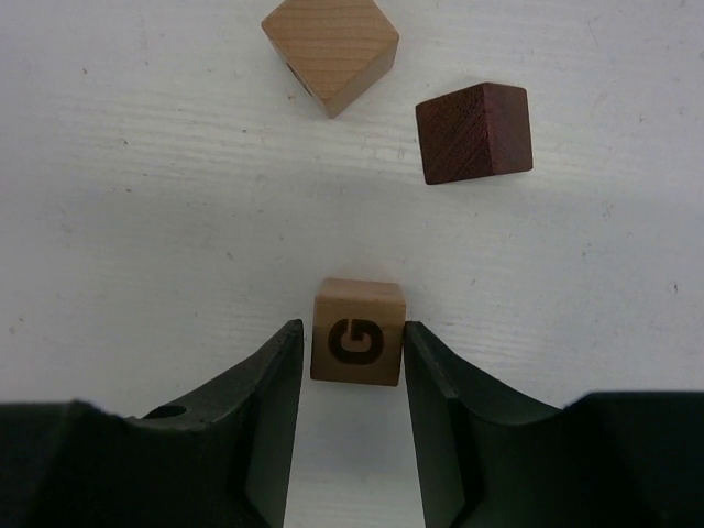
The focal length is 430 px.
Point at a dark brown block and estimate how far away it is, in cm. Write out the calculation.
Location: (473, 133)
Endpoints: (418, 139), (529, 123)
Size in pixels = √((529 - 418)² + (139 - 123)²) = 112 px
Actual size ≈ 3.7 cm
Distance from the camera = focal length × actual size / size in pixels = 430 × 3.7 / 112 = 14.2 cm
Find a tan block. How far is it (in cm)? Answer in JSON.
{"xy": [330, 50], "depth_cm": 11.9}
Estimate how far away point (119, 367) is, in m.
0.161
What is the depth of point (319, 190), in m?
0.148
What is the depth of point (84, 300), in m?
0.156
